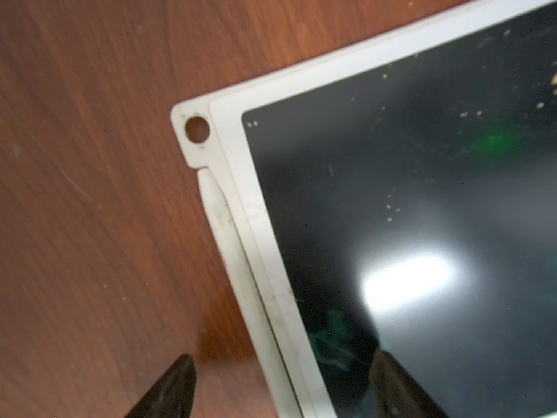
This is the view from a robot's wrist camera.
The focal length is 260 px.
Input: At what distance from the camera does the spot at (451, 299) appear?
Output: 9.2 centimeters
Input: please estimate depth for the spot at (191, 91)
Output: 8.9 centimeters
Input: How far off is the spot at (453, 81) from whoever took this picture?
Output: 8.4 centimeters
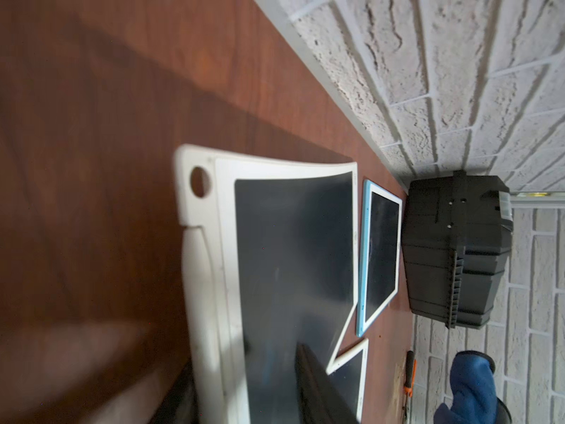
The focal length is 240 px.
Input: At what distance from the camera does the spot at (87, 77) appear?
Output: 6.8 centimeters
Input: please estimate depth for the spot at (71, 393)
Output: 6.5 centimeters
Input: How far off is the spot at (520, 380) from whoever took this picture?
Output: 76.7 centimeters
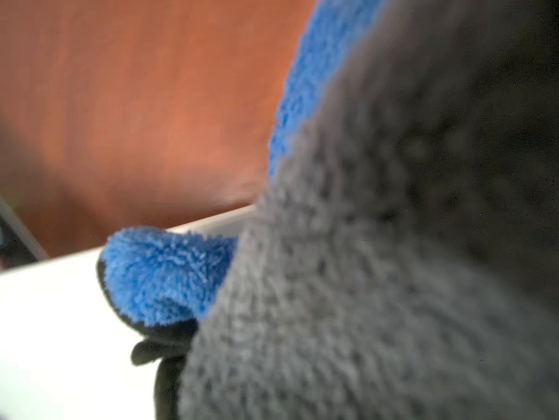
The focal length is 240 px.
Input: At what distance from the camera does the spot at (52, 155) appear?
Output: 18.9 centimeters
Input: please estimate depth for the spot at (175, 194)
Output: 13.8 centimeters
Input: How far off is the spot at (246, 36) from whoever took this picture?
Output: 10.0 centimeters
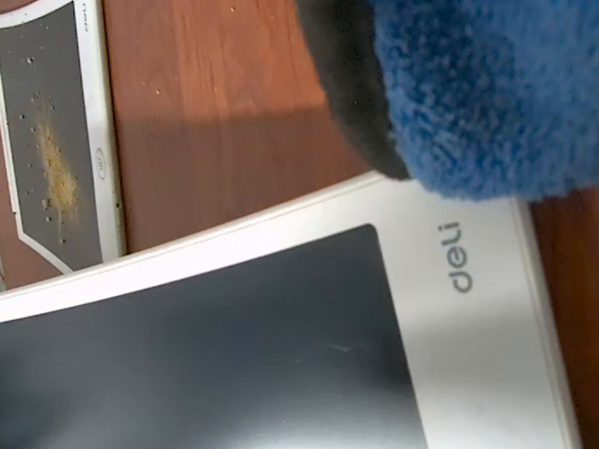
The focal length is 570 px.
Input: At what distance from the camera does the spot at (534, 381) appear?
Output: 8.9 centimeters
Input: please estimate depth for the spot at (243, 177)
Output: 18.2 centimeters
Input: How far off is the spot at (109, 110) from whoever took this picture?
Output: 28.0 centimeters
